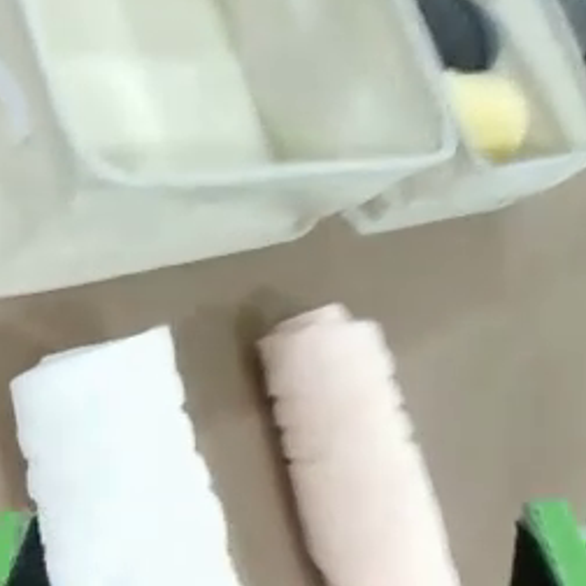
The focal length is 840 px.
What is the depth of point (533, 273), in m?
0.79
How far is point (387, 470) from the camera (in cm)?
46.4
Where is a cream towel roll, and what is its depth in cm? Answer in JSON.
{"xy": [366, 498], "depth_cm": 45.9}
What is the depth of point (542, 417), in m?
0.73
